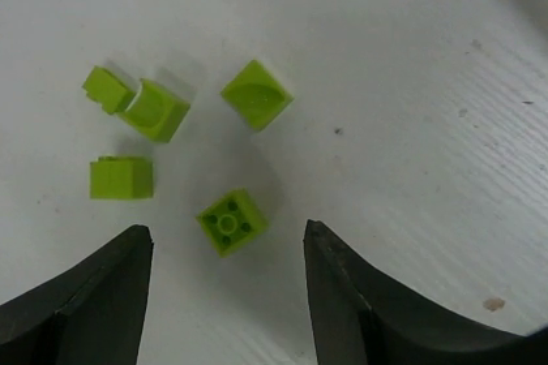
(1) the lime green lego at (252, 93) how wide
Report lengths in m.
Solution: Probably around 0.018m.
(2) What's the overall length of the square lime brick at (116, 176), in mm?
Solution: Somewhere around 21mm.
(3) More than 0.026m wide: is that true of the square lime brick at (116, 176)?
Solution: No.
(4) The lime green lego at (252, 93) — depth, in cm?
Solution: It's about 16.4cm away.
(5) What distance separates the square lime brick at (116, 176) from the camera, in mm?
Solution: Roughly 172mm.
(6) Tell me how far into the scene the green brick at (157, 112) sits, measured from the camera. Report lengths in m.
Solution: The green brick at (157, 112) sits about 0.174m away.
